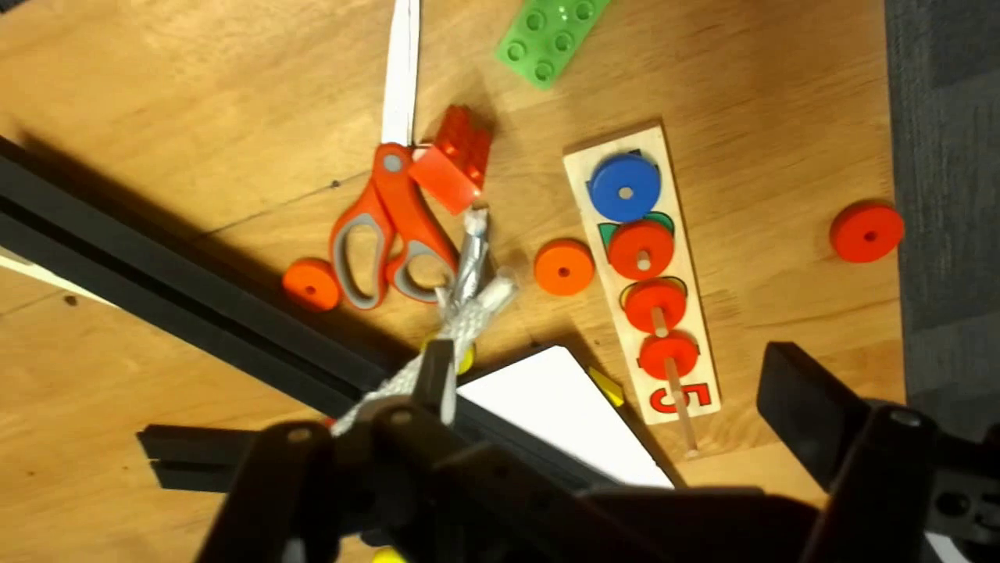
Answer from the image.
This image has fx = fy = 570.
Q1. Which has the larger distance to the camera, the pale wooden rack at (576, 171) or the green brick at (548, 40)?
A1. The pale wooden rack is the farther one.

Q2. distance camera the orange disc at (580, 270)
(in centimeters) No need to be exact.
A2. Looks like 35 centimeters.

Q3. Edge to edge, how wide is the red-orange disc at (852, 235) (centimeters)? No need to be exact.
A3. Probably around 4 centimeters.

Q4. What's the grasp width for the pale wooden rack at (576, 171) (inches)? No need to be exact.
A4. That'd be about 2 inches.

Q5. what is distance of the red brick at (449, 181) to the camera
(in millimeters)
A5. Around 266 millimeters.

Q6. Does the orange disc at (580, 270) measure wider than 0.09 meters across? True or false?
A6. false

